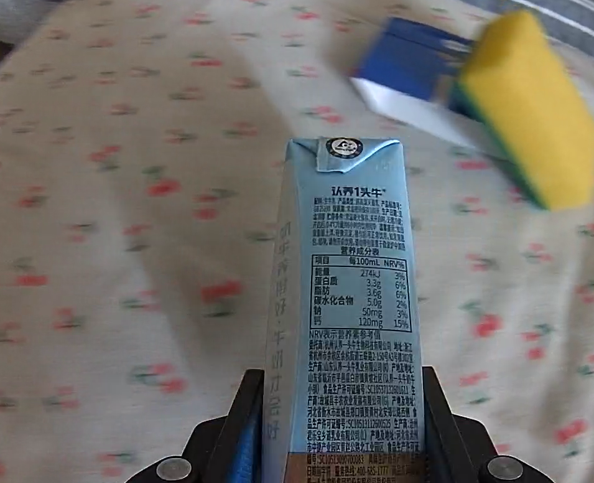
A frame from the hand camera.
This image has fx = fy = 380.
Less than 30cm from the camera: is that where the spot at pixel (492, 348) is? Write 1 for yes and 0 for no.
1

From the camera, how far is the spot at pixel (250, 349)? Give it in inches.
Around 7.0in

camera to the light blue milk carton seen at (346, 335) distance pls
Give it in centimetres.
Around 10.2cm

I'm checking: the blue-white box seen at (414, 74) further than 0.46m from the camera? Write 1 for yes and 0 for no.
0

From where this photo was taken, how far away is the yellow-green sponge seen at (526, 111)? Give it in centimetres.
Around 16.7cm

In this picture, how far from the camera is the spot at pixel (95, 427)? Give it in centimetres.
Around 15.6cm

